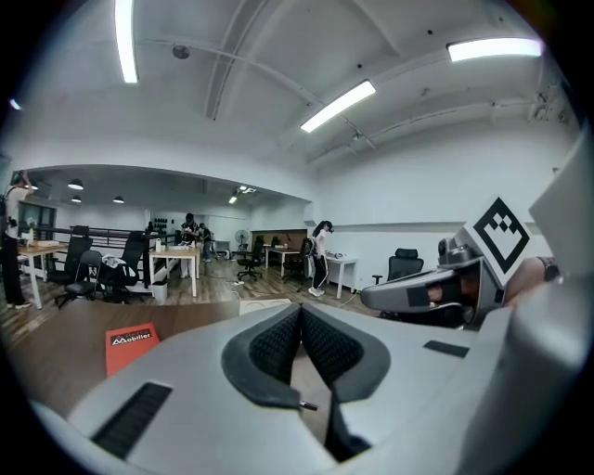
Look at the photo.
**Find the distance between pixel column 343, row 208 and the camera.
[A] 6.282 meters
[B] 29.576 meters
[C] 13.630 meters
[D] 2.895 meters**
[D]

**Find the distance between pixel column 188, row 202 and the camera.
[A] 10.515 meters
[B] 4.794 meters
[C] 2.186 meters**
[B]

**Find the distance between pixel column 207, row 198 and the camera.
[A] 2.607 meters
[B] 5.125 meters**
[B]

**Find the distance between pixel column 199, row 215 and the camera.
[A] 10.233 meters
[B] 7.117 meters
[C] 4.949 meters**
[C]

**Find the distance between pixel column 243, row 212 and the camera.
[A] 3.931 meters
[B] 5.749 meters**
[B]

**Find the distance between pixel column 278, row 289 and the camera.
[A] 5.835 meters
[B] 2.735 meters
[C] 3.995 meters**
[B]

